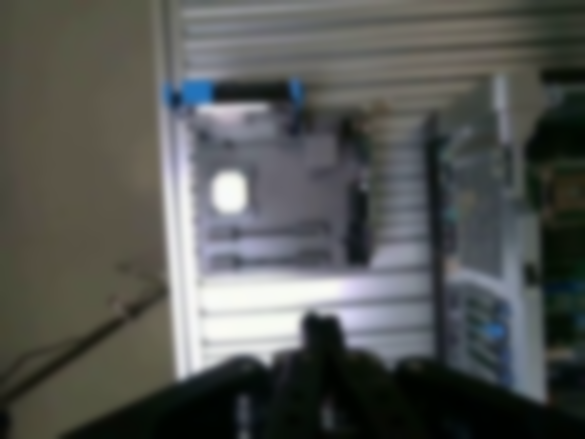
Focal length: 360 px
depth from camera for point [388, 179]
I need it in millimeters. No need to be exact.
457 millimetres
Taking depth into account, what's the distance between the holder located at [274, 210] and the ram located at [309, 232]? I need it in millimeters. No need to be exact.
55 millimetres
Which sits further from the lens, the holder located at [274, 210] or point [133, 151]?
point [133, 151]
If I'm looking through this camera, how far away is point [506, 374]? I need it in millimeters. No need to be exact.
320 millimetres
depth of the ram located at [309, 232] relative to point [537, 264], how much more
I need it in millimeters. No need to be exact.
136 millimetres
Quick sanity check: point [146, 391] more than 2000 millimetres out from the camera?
no
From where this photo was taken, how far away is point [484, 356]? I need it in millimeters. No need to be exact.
391 millimetres
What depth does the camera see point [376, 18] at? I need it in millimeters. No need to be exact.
454 millimetres
